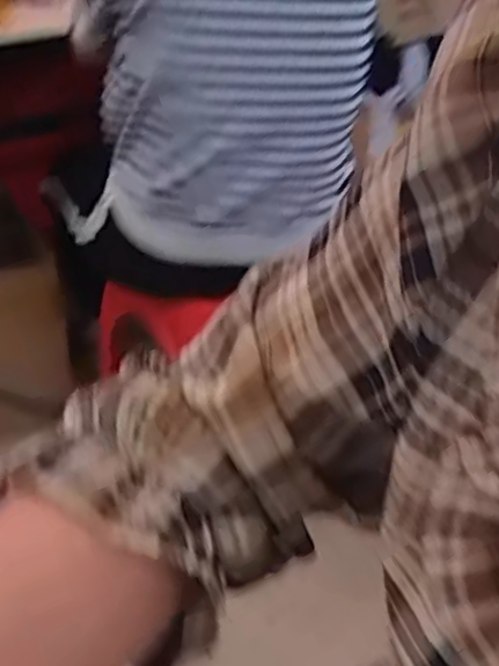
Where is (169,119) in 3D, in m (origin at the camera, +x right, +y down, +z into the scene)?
(-0.095, -0.254, 0.912)

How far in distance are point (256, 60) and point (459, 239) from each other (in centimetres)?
74.4

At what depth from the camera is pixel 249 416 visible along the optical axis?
0.283 metres

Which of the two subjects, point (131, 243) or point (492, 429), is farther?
point (131, 243)

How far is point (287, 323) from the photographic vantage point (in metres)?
0.289

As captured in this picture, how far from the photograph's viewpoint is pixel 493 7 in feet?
0.702

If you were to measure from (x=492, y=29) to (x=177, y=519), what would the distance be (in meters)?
0.188

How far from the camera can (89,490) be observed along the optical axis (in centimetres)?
26.9

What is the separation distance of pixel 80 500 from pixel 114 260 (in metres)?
0.925

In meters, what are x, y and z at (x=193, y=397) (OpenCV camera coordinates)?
(-0.021, 0.025, 0.293)

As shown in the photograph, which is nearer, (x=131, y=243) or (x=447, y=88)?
(x=447, y=88)

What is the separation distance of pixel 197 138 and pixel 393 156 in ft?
2.293

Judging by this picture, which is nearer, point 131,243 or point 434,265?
point 434,265

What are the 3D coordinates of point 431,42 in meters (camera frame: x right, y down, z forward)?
(0.462, -0.739, 1.947)

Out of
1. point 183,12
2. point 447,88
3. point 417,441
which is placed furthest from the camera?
point 183,12

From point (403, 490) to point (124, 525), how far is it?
9.4 cm

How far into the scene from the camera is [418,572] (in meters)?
0.258

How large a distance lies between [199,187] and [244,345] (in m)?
0.692

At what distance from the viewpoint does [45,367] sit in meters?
1.523

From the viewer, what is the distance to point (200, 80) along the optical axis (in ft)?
2.902

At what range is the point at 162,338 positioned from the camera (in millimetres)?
1351

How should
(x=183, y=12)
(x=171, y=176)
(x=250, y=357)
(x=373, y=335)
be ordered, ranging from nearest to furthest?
1. (x=373, y=335)
2. (x=250, y=357)
3. (x=183, y=12)
4. (x=171, y=176)

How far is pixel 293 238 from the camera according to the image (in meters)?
1.037
